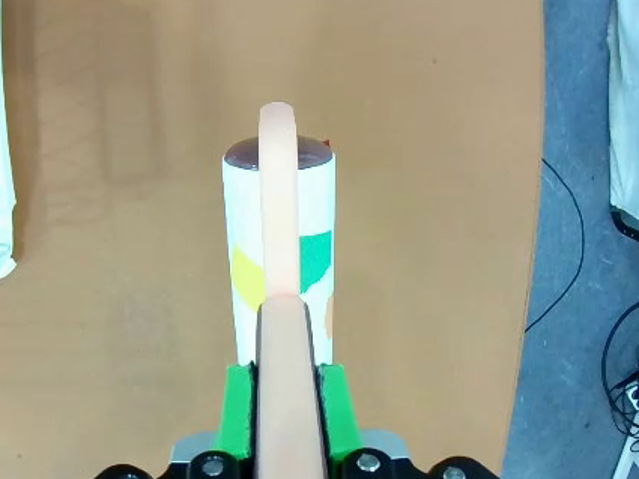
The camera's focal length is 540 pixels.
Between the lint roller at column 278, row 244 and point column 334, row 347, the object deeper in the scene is point column 334, row 347.
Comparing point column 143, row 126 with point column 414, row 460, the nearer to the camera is point column 143, row 126.
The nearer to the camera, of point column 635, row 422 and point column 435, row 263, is point column 435, row 263.
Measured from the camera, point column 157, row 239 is 39cm away.
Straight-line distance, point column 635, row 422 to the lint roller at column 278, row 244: 153cm.
